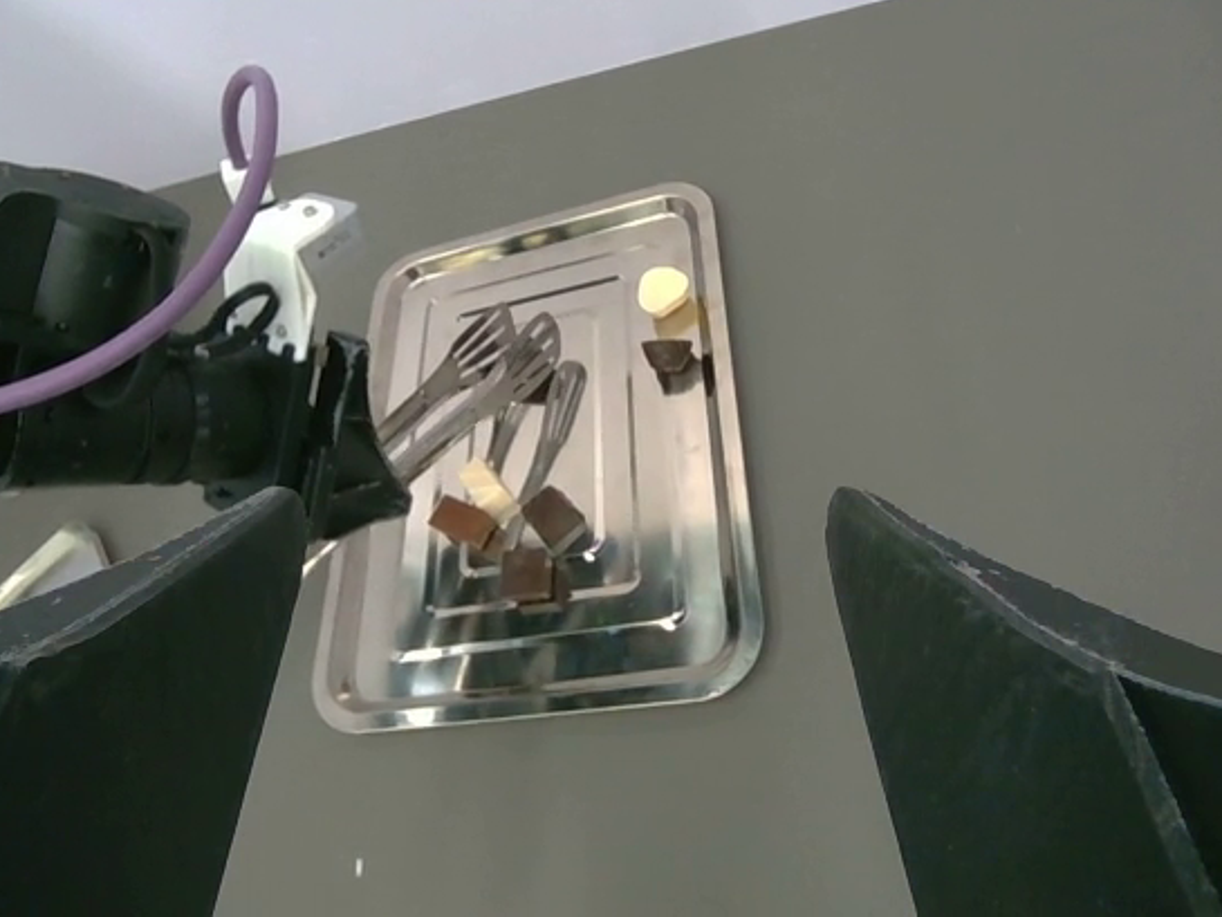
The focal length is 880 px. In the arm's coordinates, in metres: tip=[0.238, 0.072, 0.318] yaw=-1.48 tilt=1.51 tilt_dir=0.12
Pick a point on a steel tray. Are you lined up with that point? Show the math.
Steel tray: at (732, 514)
Where the gripper would land if lowered vertically: (817, 821)
Offset right in the picture ~ -0.022 m
Offset up in the picture ~ 0.150 m
Picture right, in the arm's axes = (cos(yaw), sin(yaw)) = (cos(-1.48), sin(-1.48)) = (0.091, -0.996)
Picture up, in the arm's axes = (-sin(yaw), cos(yaw)) = (0.996, 0.091)
Move = offset right * picture right + offset up * picture up = -0.022 * (0.091, -0.996) + 0.150 * (0.996, 0.091) = (0.147, 0.036) m
Target = tip + move = (0.238, 0.072) + (0.147, 0.036) = (0.385, 0.108) m
Length of the move = sqrt(0.147**2 + 0.036**2) = 0.151 m
Lined up (within 0.02 m)? 0.151 >= 0.02, so no
